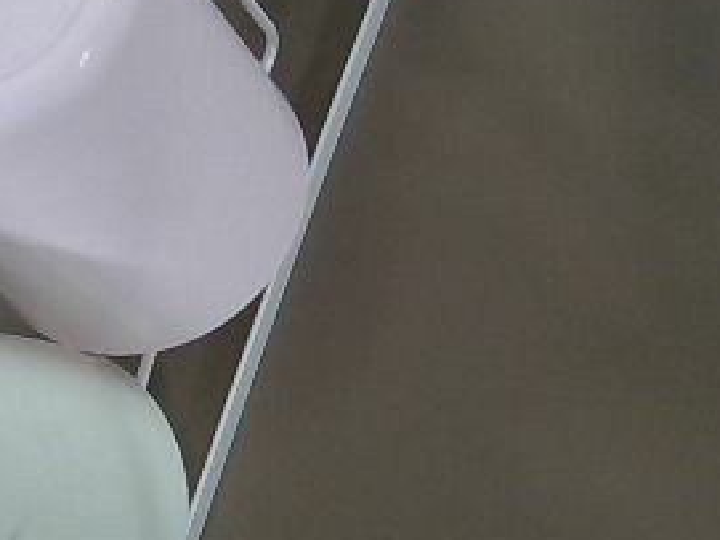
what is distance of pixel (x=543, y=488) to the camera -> 33 centimeters
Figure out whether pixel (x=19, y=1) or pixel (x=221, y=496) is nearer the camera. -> pixel (x=19, y=1)
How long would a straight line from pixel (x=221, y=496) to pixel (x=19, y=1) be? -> 18 centimeters
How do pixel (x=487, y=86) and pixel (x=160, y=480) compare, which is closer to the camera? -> pixel (x=160, y=480)
